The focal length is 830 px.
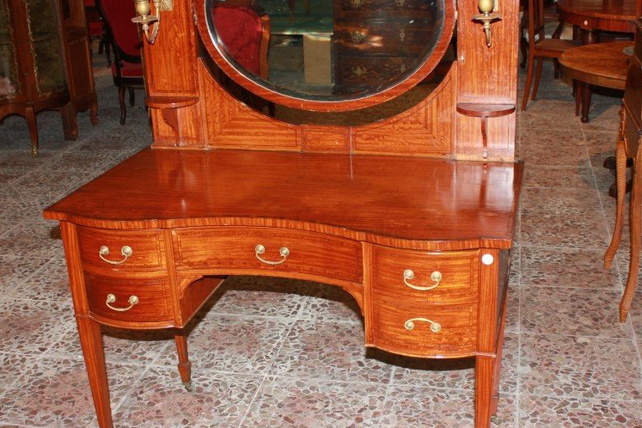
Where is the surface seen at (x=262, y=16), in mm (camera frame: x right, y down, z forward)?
(-177, -603, 2570)

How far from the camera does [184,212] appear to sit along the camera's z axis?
6.93 ft

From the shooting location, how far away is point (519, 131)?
5.91 metres

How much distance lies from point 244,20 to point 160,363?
4.26 ft

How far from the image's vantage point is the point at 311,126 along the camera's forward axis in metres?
2.48

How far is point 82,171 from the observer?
5383 mm

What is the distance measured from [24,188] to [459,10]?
3.58 meters

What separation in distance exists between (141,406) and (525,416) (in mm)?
1264

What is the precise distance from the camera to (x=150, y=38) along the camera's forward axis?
98.0 inches

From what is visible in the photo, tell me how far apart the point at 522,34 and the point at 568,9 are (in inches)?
79.1

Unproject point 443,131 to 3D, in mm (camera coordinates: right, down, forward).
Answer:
(349, -235, 2351)

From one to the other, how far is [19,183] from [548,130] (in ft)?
11.6

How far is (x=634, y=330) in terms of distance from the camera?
10.2 ft

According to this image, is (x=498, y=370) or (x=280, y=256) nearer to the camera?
(x=280, y=256)

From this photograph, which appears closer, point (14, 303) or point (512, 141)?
point (512, 141)

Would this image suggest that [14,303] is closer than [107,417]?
No

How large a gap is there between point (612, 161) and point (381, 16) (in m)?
2.98

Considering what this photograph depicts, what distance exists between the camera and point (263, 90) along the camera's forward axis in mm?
2478

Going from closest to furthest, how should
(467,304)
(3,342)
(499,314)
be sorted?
(467,304) < (499,314) < (3,342)

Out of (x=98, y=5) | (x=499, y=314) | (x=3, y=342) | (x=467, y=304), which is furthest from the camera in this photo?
(x=98, y=5)

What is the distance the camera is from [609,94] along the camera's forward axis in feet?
22.7

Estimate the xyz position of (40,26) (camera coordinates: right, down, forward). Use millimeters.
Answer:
(-1899, -1274, 5772)

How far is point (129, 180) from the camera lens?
7.81 ft
